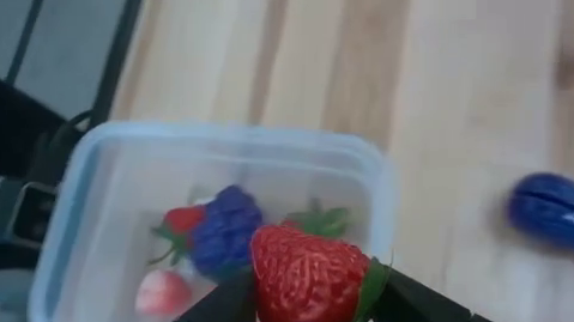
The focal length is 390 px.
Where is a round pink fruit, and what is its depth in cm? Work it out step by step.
Position in the image: (164, 293)
Edges: (138, 290), (191, 293)
Size in the image = sqrt((191 - 138)**2 + (293 - 290)**2) = 53 px
Physical size ~ 3.4 cm
Distance from the camera = focal length * physical size / size in the image = 390 * 3.4 / 53 = 25.0 cm
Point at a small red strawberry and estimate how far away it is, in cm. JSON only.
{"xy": [321, 281], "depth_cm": 8.2}
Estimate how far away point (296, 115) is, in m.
0.27
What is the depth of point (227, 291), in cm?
8.7
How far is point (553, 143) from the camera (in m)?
0.22
